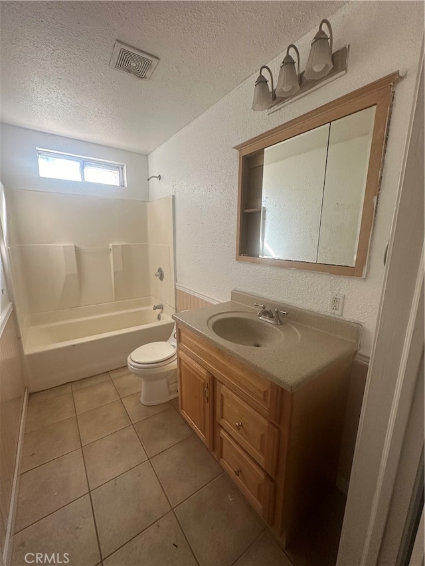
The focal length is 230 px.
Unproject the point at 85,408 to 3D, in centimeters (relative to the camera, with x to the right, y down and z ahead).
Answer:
(-106, 104, 190)

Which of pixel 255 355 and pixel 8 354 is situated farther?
pixel 8 354

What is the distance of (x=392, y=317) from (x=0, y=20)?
81.1 inches

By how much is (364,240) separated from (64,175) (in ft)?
9.81

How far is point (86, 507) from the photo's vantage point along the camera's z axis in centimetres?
119

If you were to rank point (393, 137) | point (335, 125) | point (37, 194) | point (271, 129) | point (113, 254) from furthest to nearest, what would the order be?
point (113, 254) > point (37, 194) > point (271, 129) > point (335, 125) > point (393, 137)

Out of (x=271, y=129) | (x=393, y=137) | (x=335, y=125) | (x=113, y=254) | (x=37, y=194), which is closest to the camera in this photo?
(x=393, y=137)

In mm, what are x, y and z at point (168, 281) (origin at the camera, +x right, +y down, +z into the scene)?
(-530, -16, 2736)

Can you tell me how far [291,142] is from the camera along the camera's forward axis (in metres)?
1.31

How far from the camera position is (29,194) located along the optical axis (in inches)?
92.9

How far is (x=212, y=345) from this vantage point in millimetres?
1209

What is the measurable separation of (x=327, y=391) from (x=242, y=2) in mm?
1790

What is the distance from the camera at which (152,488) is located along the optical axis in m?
1.28

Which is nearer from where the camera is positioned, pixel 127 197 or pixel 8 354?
pixel 8 354

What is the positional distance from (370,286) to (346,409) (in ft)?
2.13

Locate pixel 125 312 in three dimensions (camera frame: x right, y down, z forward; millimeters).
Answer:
(-1170, 392, 3055)

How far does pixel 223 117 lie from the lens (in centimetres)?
171

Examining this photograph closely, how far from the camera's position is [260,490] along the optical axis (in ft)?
3.47

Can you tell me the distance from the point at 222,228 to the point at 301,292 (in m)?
0.83

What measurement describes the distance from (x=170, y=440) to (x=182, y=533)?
0.53m

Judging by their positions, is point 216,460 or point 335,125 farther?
point 216,460

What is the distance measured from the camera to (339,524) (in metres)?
1.13

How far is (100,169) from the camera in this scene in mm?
2773
